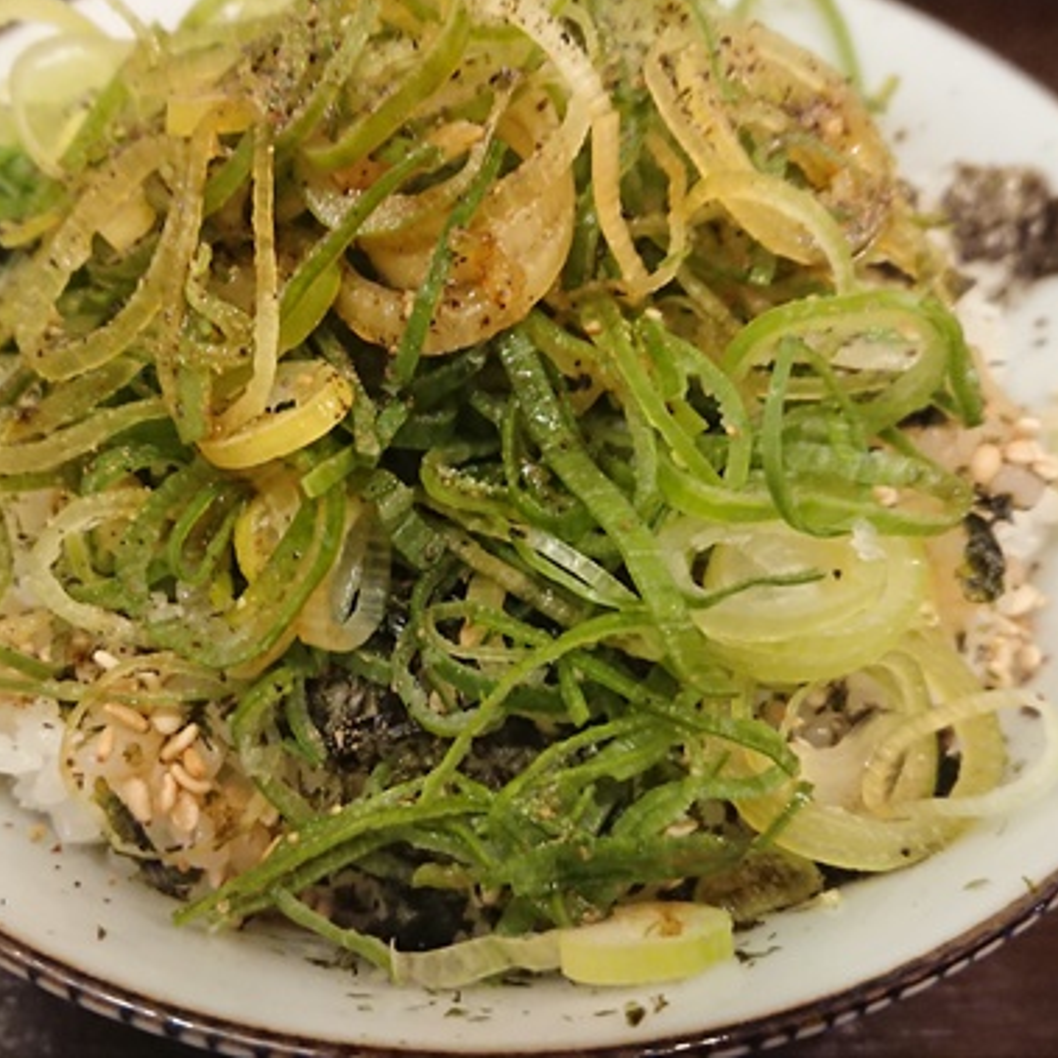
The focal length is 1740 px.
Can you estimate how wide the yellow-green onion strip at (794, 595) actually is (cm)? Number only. 1.5
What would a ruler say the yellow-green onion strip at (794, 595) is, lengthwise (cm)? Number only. 2.4
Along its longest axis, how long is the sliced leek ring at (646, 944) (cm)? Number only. 1.5
